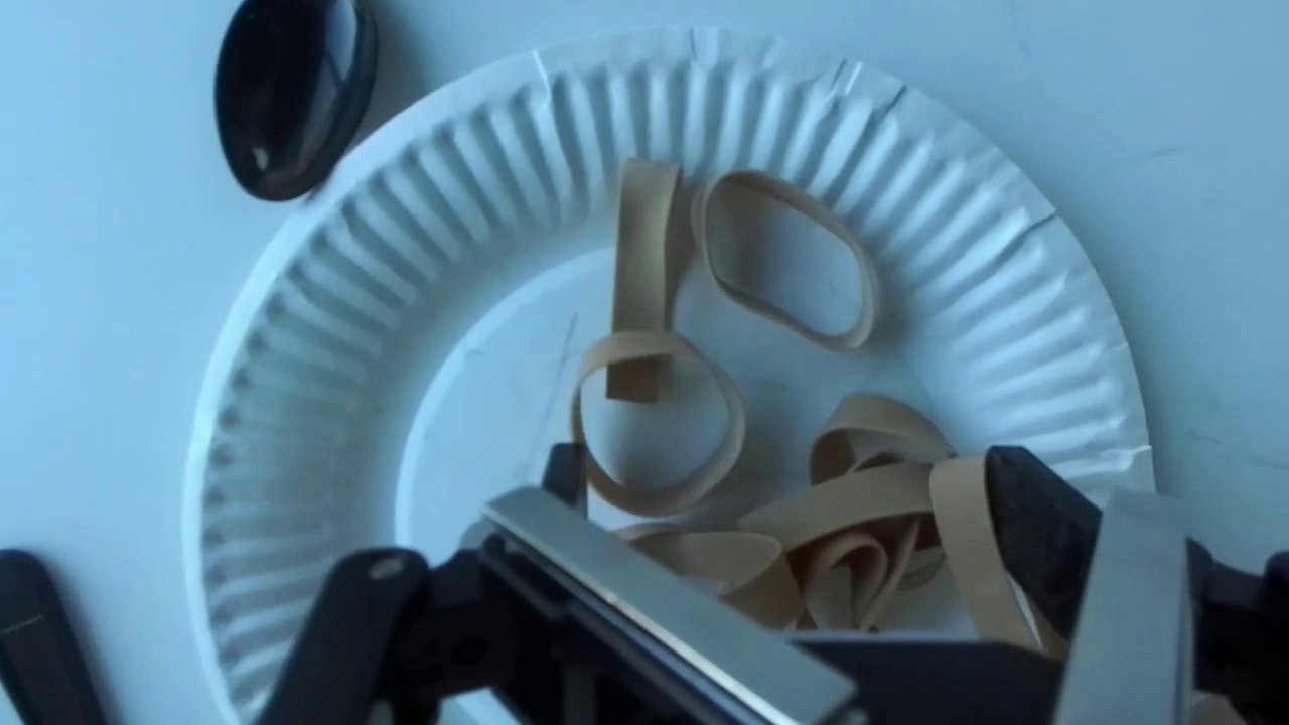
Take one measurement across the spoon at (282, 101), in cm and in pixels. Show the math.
Physical size ≈ 3.3 cm
Edges: (215, 101), (369, 101)
Size in pixels = 369 - 215 = 154 px
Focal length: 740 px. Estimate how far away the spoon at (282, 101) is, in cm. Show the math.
Depth = focal length × physical size / size in pixels = 740 × 3.3 / 154 = 15.9 cm
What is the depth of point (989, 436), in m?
0.185
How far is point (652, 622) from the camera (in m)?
0.085
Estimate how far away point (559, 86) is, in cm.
16.6
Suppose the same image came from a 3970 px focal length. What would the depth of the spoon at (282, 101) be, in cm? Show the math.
Depth = focal length × physical size / size in pixels = 3970 × 3.3 / 154 = 85.1 cm
